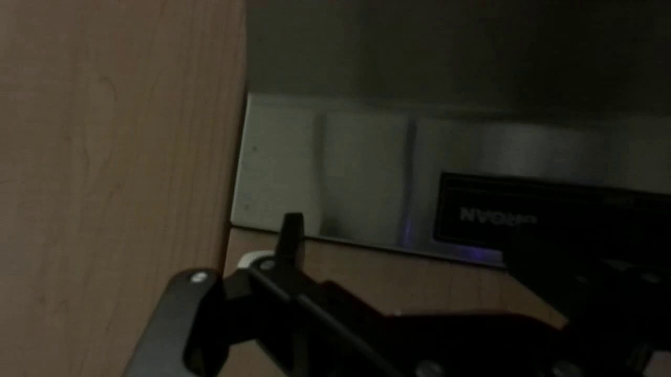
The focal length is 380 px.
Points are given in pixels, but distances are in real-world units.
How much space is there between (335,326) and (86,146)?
0.678 feet

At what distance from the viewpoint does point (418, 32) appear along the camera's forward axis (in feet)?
0.457

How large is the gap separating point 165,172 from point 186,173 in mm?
13

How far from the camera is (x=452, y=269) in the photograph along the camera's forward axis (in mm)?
162

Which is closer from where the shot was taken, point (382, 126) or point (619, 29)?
point (619, 29)

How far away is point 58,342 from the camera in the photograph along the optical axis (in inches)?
8.35

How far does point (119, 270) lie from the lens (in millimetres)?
207

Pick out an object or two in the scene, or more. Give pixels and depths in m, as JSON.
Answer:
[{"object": "black panel", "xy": [482, 209], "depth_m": 0.161}]

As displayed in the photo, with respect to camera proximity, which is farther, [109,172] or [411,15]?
[109,172]

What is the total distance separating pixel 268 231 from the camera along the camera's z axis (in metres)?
0.186

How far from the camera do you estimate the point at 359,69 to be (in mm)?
162

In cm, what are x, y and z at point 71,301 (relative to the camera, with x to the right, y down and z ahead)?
(-14.7, 6.2, 21.3)

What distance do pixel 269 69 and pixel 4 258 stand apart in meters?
0.198

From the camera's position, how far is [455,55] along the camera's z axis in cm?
14.5

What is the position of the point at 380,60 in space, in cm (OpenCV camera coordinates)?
(1.7, -5.2, 15.5)

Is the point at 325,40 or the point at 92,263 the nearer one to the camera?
the point at 325,40

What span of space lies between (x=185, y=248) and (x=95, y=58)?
0.128 metres

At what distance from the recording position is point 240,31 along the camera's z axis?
0.204 meters
